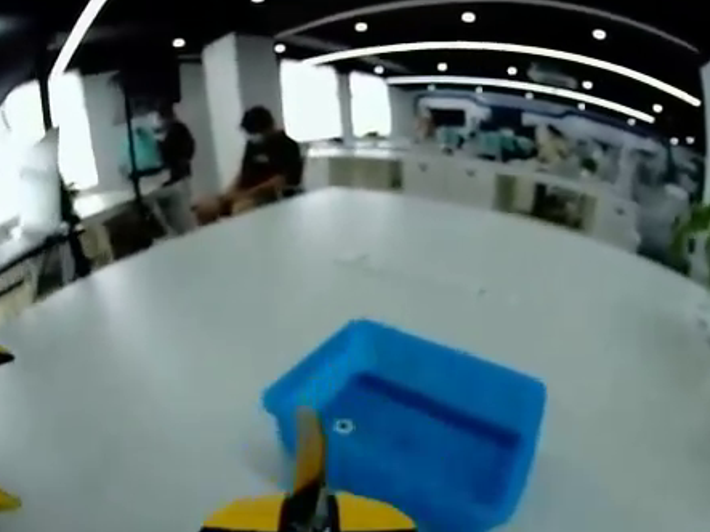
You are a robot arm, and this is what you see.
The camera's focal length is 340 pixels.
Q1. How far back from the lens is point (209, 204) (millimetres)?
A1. Somewhere near 2075 millimetres.

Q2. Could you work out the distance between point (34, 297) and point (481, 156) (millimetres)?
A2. About 5311 millimetres.

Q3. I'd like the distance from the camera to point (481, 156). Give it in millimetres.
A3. About 4671 millimetres from the camera.

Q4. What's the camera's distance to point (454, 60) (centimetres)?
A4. 459.0 centimetres.

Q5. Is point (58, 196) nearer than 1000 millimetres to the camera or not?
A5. Yes.

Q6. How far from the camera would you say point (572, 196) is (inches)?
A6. Maybe 146.5 inches.

